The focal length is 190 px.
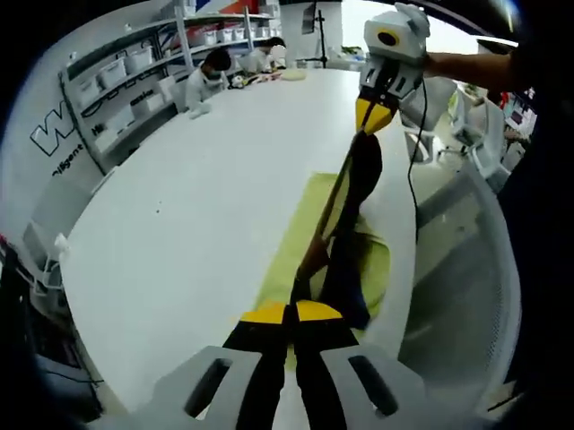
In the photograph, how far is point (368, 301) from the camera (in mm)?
255

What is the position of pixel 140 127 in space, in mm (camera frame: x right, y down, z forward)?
(-1921, -1109, 1673)

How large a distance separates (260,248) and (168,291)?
0.658 feet

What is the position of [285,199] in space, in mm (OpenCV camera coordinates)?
(-11, -31, 396)

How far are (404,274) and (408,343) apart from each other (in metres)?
0.121

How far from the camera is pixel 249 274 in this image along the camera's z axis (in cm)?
30.0

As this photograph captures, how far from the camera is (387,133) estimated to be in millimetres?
555

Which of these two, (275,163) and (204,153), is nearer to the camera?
(275,163)

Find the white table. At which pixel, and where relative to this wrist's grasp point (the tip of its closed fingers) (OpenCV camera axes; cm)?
(197, 207), offset (-21.2, -6.7, 28.0)

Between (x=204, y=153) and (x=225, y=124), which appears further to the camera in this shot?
(x=225, y=124)

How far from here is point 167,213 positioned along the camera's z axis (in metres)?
0.402

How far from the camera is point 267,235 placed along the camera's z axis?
0.346m

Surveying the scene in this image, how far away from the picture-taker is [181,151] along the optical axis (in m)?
0.589

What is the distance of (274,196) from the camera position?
0.404m

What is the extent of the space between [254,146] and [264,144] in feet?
0.099

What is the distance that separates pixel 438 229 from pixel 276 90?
107.7cm

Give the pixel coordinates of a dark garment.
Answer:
[354,193]

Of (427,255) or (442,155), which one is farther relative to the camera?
(442,155)

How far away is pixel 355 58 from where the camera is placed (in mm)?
2354

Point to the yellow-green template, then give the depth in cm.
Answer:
[303, 234], 33.9 cm
